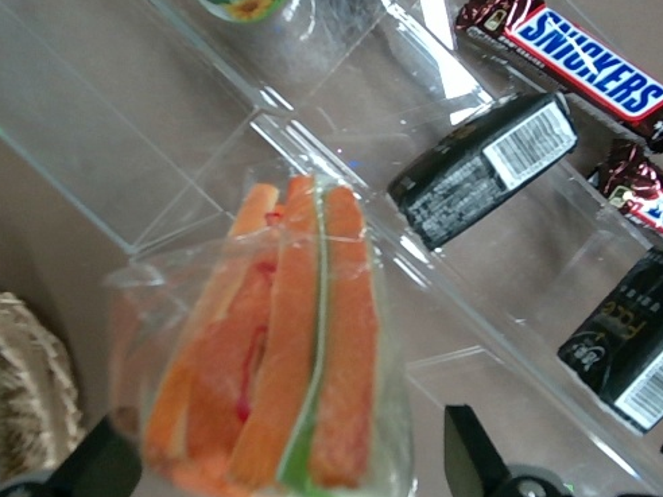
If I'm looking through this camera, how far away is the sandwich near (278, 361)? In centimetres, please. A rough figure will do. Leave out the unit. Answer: 12
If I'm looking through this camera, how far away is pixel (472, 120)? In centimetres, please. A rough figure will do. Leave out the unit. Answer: 22
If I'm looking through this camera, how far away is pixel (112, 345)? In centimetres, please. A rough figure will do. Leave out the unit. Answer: 36
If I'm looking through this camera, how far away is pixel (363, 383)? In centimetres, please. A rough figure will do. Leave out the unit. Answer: 11
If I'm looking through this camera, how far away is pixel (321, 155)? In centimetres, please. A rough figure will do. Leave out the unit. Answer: 34
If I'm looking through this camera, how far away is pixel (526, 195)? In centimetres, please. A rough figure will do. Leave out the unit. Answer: 33
